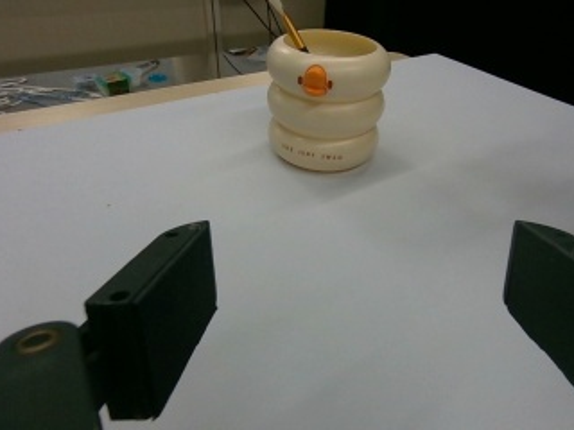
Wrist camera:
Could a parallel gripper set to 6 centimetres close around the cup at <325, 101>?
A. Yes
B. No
B
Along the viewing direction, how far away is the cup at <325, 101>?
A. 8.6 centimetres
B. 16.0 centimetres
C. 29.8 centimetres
C
